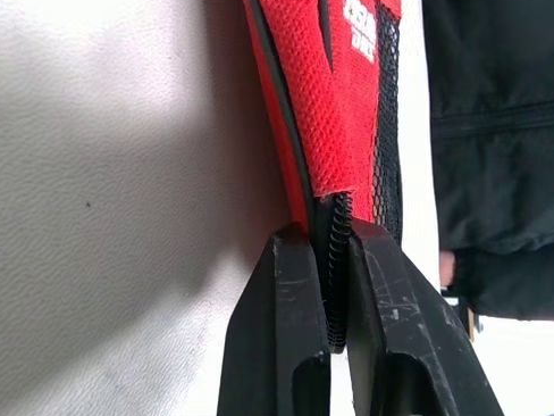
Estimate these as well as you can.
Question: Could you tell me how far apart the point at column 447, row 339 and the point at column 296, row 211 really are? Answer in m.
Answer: Approximately 0.038 metres.

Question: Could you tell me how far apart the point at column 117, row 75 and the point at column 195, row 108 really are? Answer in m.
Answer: Approximately 0.023 metres.

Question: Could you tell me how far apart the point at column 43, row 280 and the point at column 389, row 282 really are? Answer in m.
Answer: Approximately 0.056 metres.

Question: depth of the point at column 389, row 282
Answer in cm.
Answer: Approximately 7.2 centimetres.

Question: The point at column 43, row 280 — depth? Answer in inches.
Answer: Approximately 2.9 inches.

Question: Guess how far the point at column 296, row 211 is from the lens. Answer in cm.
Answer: Approximately 9.0 centimetres.

